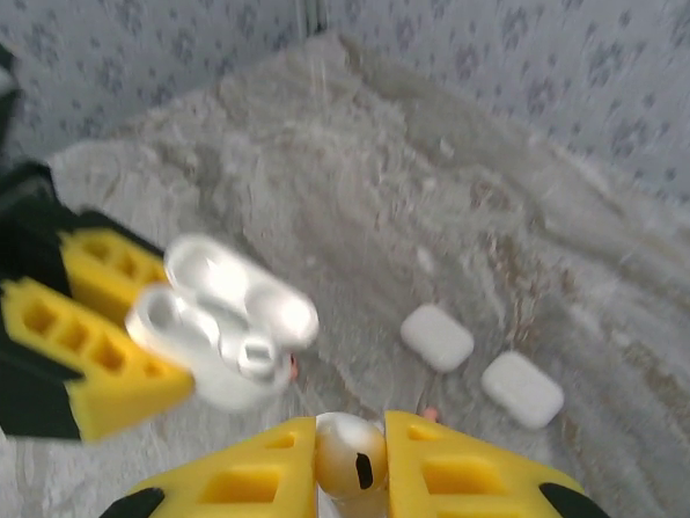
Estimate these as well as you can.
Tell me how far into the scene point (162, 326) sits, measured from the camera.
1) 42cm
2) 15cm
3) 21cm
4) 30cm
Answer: 2
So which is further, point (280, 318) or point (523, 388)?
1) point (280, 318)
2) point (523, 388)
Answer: 2
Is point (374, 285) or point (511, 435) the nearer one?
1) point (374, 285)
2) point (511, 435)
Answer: 2
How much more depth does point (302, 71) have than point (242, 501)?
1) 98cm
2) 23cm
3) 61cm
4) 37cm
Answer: 3
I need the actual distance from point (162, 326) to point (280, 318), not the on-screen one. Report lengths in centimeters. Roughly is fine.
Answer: 4cm
